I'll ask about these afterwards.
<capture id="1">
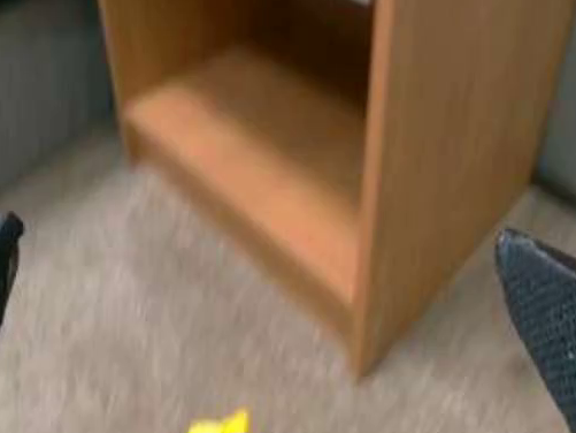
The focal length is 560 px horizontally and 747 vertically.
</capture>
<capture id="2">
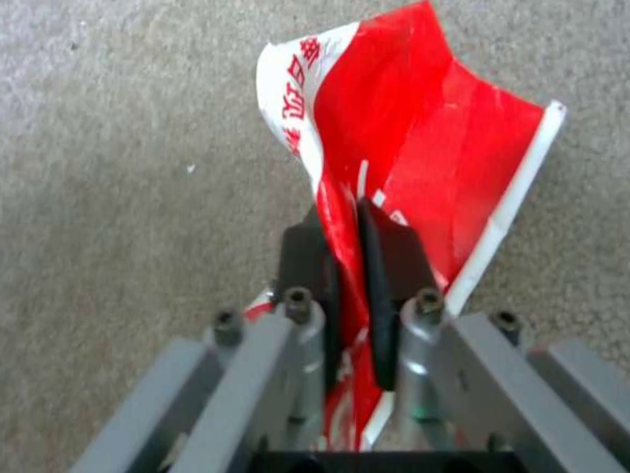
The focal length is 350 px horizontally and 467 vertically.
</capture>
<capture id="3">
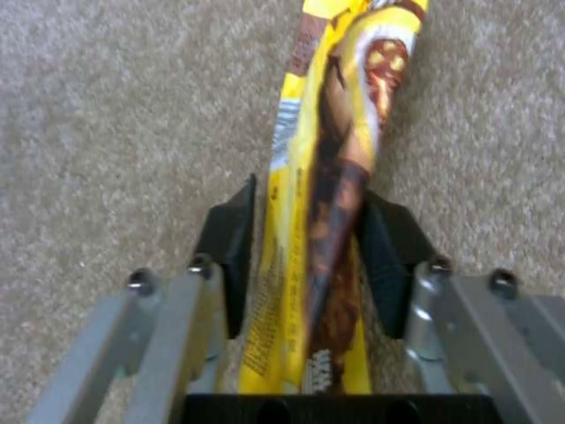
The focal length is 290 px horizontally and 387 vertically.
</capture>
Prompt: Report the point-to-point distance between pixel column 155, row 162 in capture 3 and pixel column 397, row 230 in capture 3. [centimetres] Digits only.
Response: 11.6

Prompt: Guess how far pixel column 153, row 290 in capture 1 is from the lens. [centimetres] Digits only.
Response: 54.9

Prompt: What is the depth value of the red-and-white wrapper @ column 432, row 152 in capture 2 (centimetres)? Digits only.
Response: 13.7

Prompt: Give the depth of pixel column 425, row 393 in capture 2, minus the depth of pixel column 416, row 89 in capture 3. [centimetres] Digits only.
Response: -5.7

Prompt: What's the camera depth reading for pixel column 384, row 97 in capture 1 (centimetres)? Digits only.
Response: 34.9

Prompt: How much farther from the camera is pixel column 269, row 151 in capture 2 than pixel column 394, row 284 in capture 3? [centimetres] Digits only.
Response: 7.0

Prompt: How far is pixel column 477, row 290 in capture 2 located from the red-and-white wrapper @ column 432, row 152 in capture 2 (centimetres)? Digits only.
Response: 4.3

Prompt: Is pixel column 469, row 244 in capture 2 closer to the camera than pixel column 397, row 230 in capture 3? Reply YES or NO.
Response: NO.

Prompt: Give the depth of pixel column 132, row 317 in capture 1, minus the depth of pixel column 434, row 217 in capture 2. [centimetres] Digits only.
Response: 39.3

